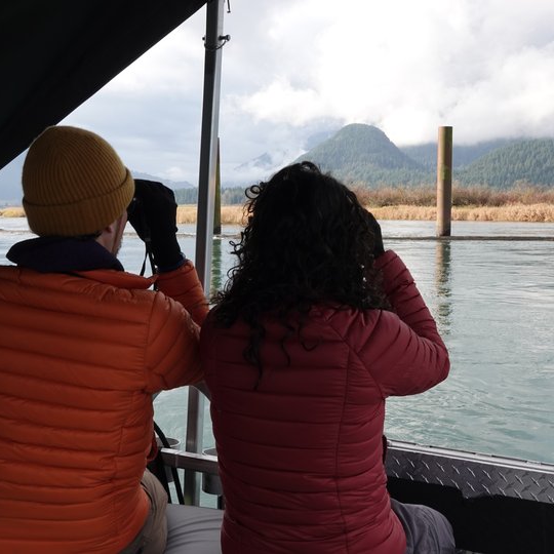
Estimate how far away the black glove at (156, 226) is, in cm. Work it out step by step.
Opposite edges: (145, 179), (158, 273)
True span ≈ 20.3 cm
Span in pixels = √((158 - 145)² + (273 - 179)²) = 95 px
Focal length ≈ 810 px
Depth = focal length × true span / span in pixels = 810 × 20.3 / 95 = 173.1 cm
